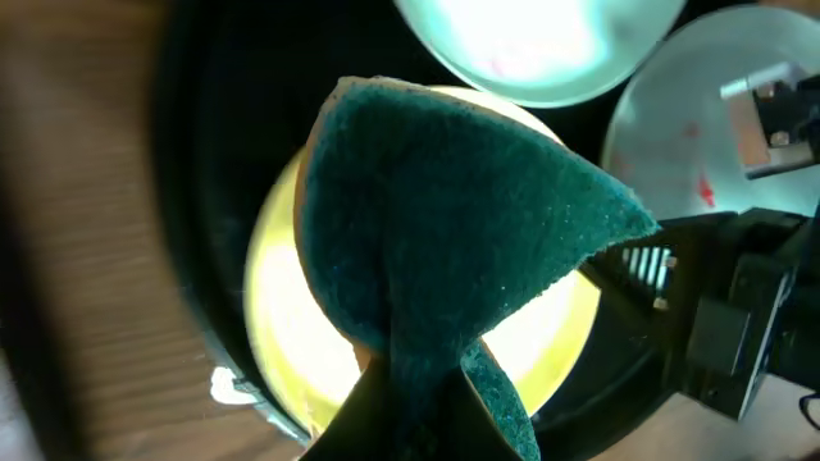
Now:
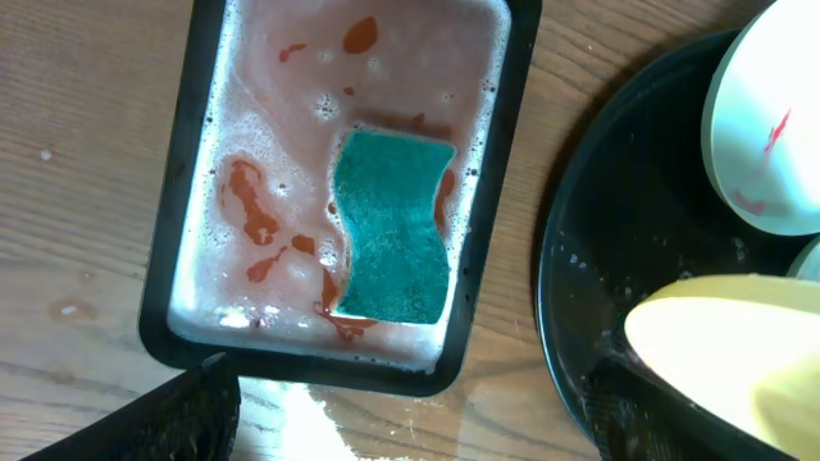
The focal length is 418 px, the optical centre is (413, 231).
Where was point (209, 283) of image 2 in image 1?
out of view
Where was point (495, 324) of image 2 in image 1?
[182, 412]
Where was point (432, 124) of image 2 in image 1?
out of view
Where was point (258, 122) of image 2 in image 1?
out of view
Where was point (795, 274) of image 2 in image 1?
[604, 152]
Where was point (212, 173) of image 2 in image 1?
out of view
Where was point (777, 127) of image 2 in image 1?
out of view
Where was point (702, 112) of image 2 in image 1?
out of view
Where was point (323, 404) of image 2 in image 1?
out of view
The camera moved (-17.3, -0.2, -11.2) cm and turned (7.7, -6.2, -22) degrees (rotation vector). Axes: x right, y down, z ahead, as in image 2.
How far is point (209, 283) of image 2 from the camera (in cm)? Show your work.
In image 1: out of view, so can't triangulate
Depth by eye ≈ 25.5 cm
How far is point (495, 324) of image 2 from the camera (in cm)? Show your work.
In image 1: (182, 412)
Lens distortion: small
Corrected for the turn = (182, 412) rotated by (-7.7, 6.2, 22) degrees = (167, 374)
Shift in x = 167 − 495 = -328 px
Pixels from centre = 167 − 413 = -246 px
Depth = (focal length × move right − pixels from centre × move ahead) ÷ shift = (418 × (-17.3) − (-246) × (-11.2)) ÷ (-328) = (-7231.4 − 2755.2) ÷ (-328) = -9986.6 ÷ (-328) = 30.4 cm
